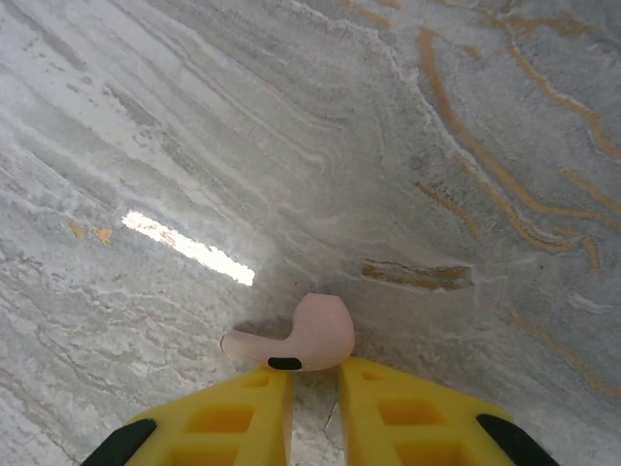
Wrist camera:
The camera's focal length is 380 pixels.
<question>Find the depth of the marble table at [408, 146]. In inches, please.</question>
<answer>Depth: 3.1in.</answer>
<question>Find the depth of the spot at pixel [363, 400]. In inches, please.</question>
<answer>Depth: 2.7in.</answer>
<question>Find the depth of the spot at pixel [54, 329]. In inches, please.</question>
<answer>Depth: 4.1in.</answer>
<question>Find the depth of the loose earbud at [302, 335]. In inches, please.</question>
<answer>Depth: 3.5in.</answer>
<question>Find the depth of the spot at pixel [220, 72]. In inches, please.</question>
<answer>Depth: 3.2in.</answer>
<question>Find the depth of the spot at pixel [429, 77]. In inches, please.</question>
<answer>Depth: 2.9in.</answer>
